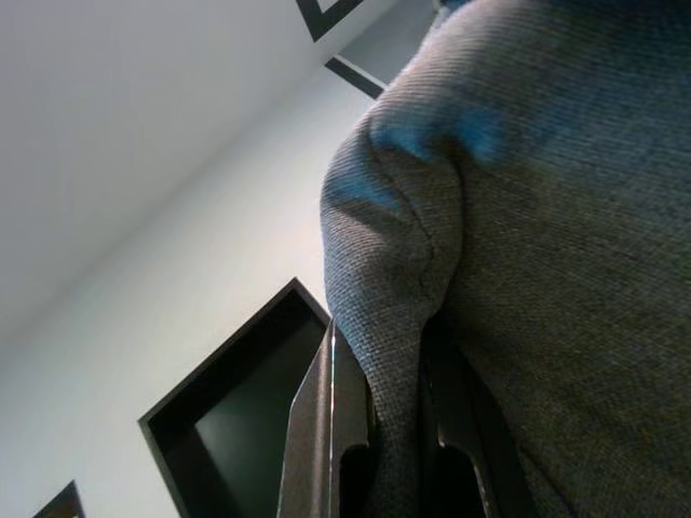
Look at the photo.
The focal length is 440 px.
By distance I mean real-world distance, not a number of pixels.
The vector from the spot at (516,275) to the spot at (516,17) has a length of 0.044 meters.
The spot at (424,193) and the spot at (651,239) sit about 0.037 meters from each other.
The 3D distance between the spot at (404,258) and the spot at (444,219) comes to 0.011 meters.
